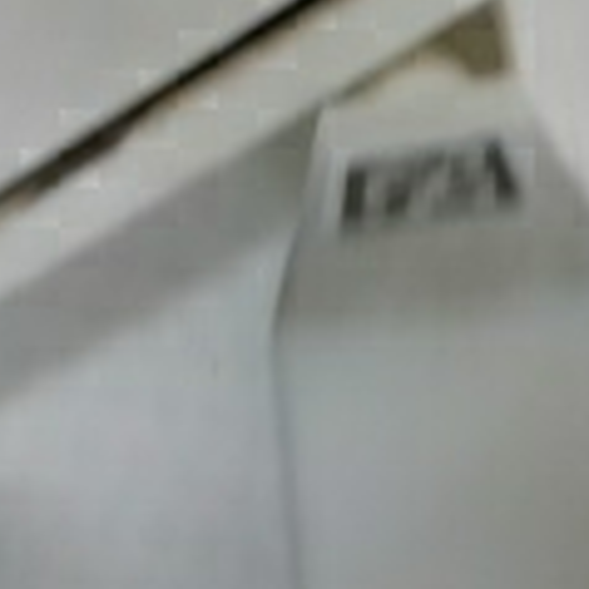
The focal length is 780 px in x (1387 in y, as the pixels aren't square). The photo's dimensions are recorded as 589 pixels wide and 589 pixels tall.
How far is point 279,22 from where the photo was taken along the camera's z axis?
0.120m

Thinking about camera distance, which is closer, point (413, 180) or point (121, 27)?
point (413, 180)

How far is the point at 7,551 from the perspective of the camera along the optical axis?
171mm

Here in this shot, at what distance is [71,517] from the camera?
0.550 ft

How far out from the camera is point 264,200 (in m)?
0.151

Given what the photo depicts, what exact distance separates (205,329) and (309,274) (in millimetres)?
83

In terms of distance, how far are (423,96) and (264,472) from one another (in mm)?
63

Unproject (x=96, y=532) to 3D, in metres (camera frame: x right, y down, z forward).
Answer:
(-0.041, 0.028, 0.168)

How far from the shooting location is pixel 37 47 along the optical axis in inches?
4.82

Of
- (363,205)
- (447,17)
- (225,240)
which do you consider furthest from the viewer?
(225,240)

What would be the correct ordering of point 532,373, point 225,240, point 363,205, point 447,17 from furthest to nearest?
point 225,240
point 447,17
point 363,205
point 532,373

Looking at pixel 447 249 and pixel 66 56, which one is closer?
pixel 447 249

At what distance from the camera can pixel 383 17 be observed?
11.5 cm

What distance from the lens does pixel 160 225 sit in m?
0.154

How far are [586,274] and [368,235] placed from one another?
2.4cm

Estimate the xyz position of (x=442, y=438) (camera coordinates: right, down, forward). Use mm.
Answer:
(13, 7, 65)

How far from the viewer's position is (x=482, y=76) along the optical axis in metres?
0.118

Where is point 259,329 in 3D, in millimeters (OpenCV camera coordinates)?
(-7, 4, 156)

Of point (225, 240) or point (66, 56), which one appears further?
point (225, 240)

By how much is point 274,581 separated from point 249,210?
1.79 inches

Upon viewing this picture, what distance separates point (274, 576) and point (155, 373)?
3.4cm

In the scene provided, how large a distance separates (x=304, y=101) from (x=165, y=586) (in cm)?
7.6

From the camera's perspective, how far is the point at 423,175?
0.301ft
